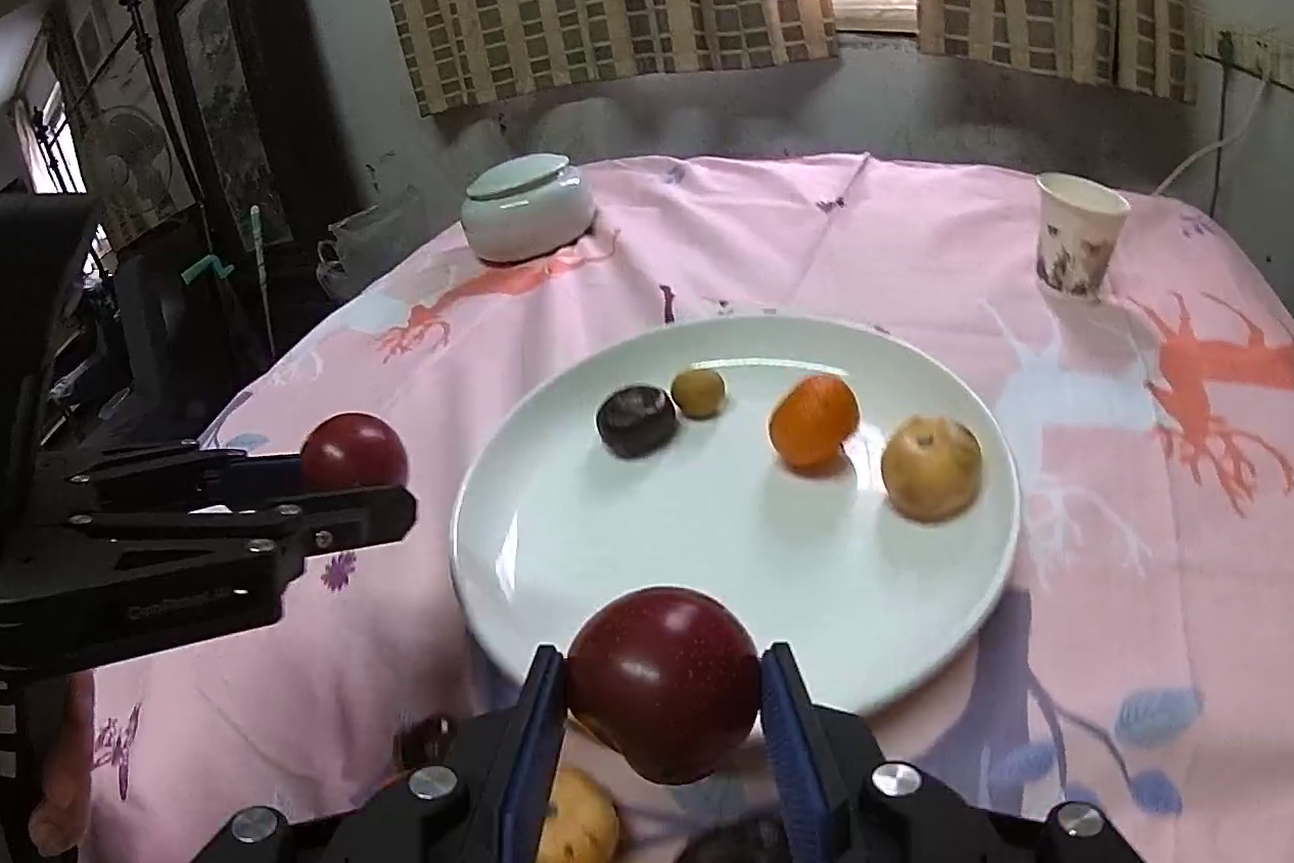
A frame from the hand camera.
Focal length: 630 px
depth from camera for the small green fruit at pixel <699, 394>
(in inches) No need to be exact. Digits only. 13
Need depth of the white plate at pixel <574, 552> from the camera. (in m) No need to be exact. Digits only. 0.29
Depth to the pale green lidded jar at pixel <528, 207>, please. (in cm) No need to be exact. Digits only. 54
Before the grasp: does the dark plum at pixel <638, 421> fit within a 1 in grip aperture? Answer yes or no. no
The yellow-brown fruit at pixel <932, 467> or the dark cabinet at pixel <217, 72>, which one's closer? yellow-brown fruit
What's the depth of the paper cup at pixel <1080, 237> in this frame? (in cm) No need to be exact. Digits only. 33
